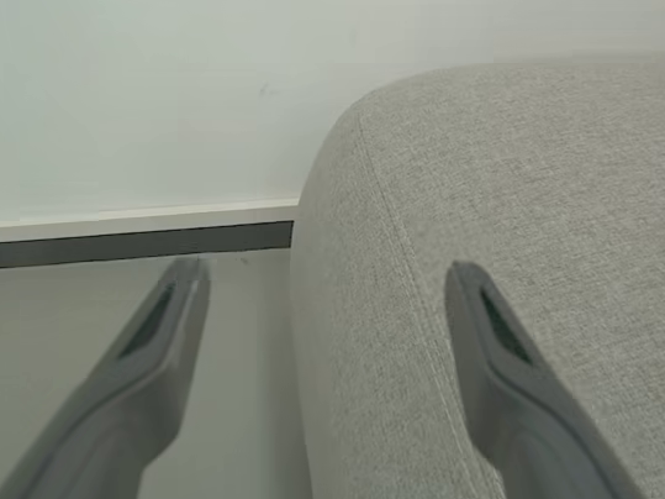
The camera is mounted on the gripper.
distance camera to pixel (263, 53): 23.4 in.
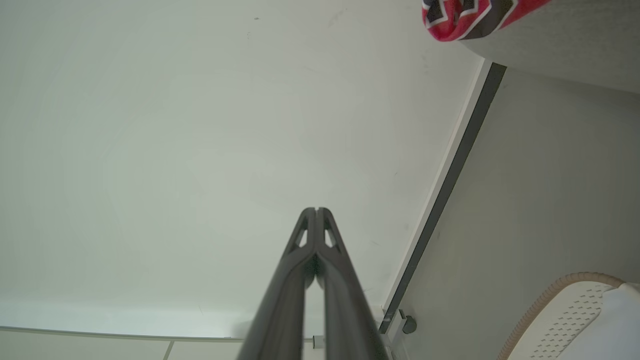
distance camera to pixel (207, 25): 19.4 in.
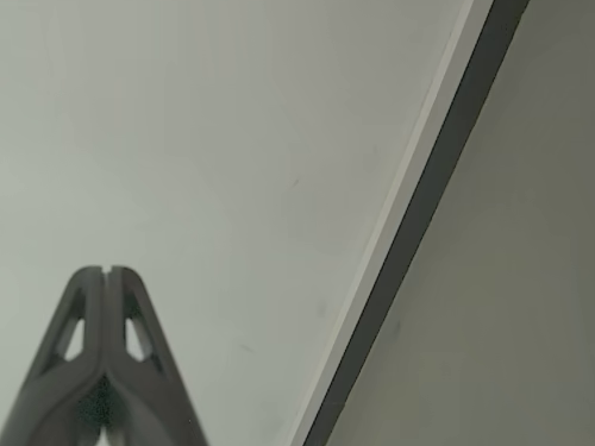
distance camera to pixel (299, 8): 25.0 in.
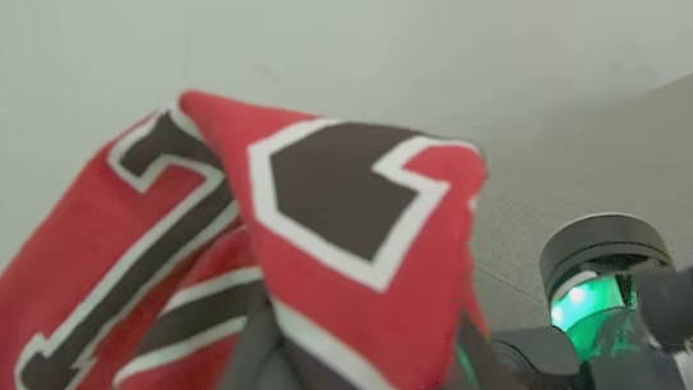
distance camera to pixel (22, 171): 24.2 in.
